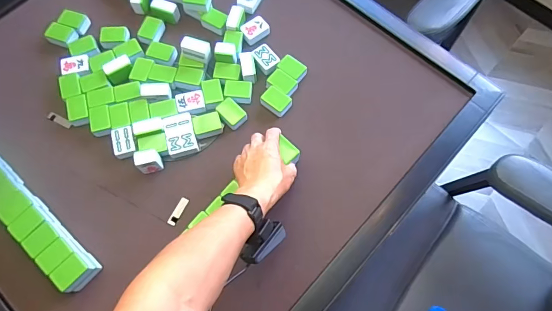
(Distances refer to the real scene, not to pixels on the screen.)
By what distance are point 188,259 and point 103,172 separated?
379 mm

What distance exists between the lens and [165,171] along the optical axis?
0.688 m

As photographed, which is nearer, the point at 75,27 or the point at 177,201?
the point at 177,201

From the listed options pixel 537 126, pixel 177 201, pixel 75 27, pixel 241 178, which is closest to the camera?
pixel 241 178

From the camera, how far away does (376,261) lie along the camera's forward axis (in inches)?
33.01

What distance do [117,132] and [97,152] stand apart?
0.060 m

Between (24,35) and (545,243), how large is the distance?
5.325ft

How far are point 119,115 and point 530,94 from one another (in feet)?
4.925

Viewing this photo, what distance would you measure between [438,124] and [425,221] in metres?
0.280

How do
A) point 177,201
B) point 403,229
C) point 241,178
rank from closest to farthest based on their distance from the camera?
point 241,178
point 177,201
point 403,229

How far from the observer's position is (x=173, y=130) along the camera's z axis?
683 millimetres

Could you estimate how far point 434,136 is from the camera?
0.714 metres

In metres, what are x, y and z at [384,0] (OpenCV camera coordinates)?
(0.322, -0.460, 1.115)

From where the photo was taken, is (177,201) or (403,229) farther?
(403,229)

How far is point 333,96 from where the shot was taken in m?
0.764

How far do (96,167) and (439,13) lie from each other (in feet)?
2.666

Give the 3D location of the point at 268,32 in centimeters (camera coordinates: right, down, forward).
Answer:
(-1.6, -24.9, 75.9)

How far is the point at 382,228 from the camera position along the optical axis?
648mm

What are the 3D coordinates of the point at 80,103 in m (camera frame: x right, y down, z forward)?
(-0.364, -0.097, 0.699)

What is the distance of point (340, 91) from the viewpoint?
764 mm

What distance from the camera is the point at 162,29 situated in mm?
771

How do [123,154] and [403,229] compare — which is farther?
[403,229]

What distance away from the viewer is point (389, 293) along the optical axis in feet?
2.798
